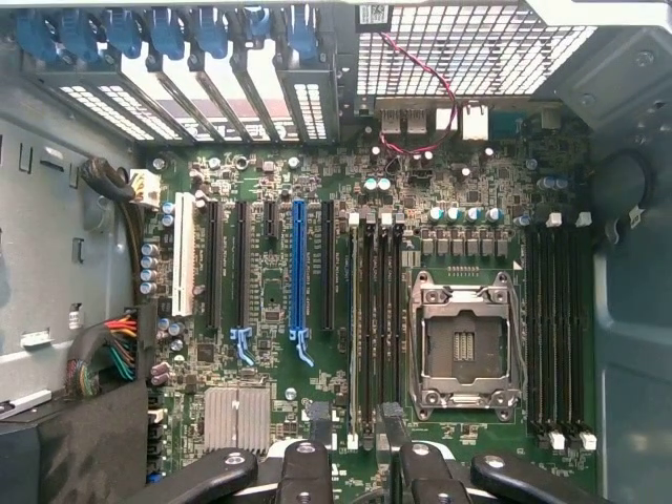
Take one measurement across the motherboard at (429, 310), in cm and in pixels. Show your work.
True size: about 30.4 cm
Endpoints: (159, 322), (590, 303)
Size in the image = sqrt((590 - 159)^2 + (322 - 303)^2) = 431 px
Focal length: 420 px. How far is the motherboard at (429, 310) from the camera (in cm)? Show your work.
Distance = focal length * true size / size in the image = 420 * 30.4 / 431 = 29.6 cm
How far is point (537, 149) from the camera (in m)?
0.30
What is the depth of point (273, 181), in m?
0.30
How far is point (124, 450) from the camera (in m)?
0.24
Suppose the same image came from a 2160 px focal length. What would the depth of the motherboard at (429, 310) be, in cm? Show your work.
Distance = focal length * true size / size in the image = 2160 * 30.4 / 431 = 152.4 cm
